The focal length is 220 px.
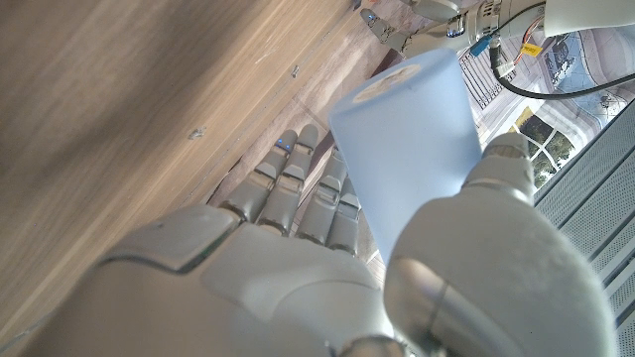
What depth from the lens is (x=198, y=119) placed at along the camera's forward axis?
20.4 centimetres

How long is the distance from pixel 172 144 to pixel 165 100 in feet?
0.224

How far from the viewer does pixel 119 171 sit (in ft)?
0.508

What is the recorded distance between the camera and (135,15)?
84mm

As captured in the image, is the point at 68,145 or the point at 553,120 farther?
the point at 553,120

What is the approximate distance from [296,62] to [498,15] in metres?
0.293

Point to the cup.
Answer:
[417, 139]

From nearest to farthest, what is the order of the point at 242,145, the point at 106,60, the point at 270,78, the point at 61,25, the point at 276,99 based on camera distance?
the point at 61,25
the point at 106,60
the point at 270,78
the point at 276,99
the point at 242,145

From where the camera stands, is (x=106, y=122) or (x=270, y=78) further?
(x=270, y=78)

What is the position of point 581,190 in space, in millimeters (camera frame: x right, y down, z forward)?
(1570, 25, 1330)

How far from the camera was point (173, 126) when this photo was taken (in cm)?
17.4

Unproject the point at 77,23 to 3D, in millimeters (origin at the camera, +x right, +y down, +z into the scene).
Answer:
(-78, -48, 70)

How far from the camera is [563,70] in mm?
758

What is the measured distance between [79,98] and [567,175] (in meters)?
2.127

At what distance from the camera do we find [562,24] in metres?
0.268

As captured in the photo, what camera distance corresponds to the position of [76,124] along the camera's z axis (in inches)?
3.85

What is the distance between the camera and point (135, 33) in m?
0.089

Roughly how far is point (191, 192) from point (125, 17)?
1.362 feet
